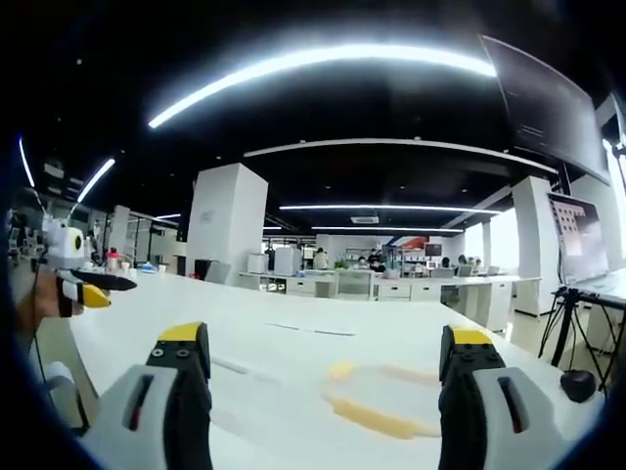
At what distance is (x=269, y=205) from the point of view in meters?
5.501

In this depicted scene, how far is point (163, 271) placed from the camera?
1.402 meters

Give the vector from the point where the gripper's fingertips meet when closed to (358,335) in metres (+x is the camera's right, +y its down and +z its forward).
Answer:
(0.093, 0.236, 0.449)

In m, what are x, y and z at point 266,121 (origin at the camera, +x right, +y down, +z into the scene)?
(-0.790, -1.614, 2.441)

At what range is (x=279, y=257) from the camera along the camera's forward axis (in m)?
2.847

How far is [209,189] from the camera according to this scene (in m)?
3.239

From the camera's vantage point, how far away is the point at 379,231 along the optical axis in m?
5.712

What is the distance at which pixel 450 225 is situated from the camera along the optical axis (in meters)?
5.374

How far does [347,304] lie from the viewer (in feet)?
3.514

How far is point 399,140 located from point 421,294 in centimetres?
212.8

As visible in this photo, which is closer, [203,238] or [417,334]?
[417,334]

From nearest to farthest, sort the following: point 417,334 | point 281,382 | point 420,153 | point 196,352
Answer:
point 196,352
point 281,382
point 417,334
point 420,153

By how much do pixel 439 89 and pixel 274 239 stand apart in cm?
525.0

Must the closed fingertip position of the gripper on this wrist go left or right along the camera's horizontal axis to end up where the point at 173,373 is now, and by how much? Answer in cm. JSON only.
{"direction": "left", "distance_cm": 7.2}

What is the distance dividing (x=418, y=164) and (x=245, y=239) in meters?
3.309

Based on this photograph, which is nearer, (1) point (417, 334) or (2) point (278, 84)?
(1) point (417, 334)

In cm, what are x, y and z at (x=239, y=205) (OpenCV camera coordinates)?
(-141.1, -56.9, 321.2)

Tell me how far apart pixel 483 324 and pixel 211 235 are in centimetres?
438.2

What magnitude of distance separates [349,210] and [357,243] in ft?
3.439

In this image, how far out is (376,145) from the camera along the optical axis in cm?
288.1

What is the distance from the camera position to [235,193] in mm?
3106

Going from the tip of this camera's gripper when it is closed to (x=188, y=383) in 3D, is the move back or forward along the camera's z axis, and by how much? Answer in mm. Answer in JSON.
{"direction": "back", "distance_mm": 74}

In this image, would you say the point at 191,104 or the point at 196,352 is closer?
the point at 196,352

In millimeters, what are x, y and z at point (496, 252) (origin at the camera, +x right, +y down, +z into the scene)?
(5272, 391, 4701)

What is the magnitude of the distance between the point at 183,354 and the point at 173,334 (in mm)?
22

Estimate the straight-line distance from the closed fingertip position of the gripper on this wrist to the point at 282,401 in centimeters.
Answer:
22.4

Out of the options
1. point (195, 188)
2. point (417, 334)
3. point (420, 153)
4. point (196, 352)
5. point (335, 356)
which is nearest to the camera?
point (196, 352)
